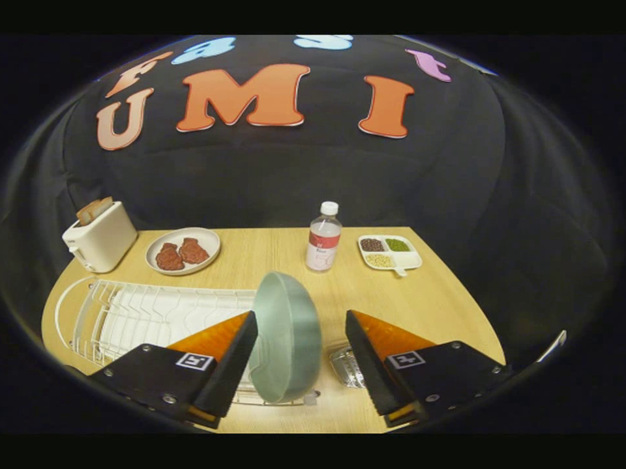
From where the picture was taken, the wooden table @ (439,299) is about 41 centimetres away.
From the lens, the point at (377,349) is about 9 centimetres away.
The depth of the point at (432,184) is 61 centimetres.
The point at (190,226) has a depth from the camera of 62 centimetres.
